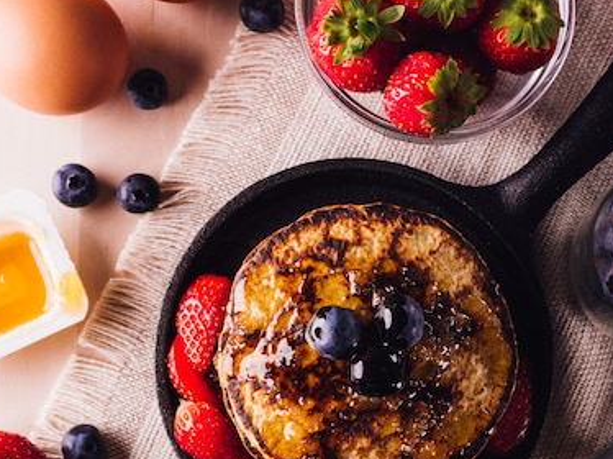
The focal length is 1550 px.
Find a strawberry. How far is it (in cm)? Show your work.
Pixel: (430, 94)
Edges: (382, 99), (484, 89)
Size in pixels = √((484 - 382)² + (99 - 89)²) = 102 px
Physical size ≈ 3.2 cm
Distance = focal length × physical size / size in pixels = 1550 × 3.2 / 102 = 48.6 cm
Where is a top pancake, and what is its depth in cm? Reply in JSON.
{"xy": [322, 390], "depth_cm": 49.5}
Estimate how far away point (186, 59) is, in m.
0.560
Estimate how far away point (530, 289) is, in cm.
53.0
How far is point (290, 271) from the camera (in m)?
0.501
